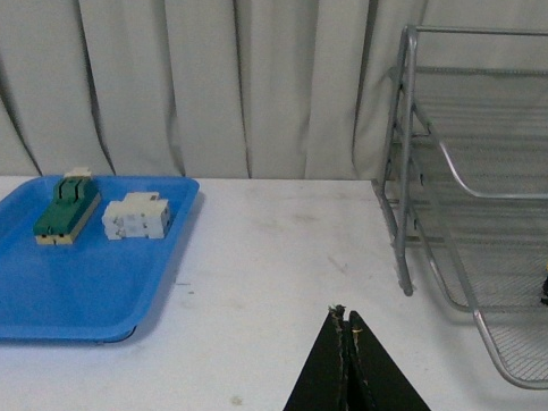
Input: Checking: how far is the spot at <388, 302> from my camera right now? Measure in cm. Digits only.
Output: 49.7
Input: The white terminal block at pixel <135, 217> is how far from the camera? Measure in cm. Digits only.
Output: 60.3
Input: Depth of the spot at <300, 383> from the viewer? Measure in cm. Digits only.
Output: 7.4
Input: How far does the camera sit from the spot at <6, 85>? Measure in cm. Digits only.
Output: 70.1
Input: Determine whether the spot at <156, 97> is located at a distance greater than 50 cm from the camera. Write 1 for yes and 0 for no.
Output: 1
